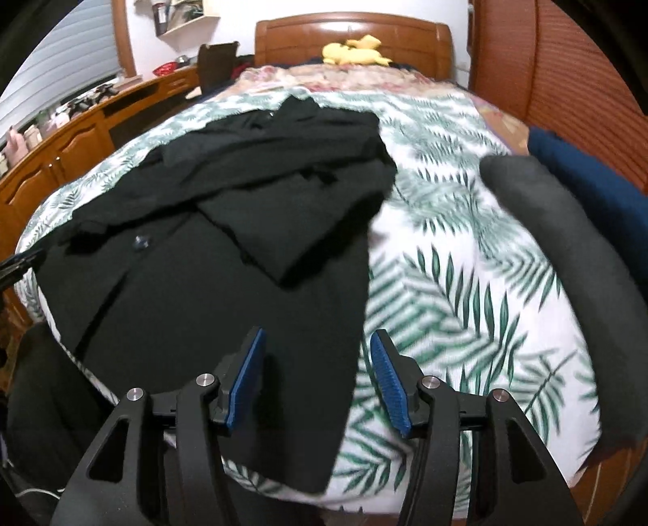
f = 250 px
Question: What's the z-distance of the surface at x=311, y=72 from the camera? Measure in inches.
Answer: ~46.1 inches.

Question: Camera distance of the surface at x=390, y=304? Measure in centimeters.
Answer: ~15.5 centimeters.

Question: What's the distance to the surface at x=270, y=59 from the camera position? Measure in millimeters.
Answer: ~1368 millimeters.

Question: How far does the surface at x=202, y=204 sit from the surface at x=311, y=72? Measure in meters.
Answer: ~1.463 meters.

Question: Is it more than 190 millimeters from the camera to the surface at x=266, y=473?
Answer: No.

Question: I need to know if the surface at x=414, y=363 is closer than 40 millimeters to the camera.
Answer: No.

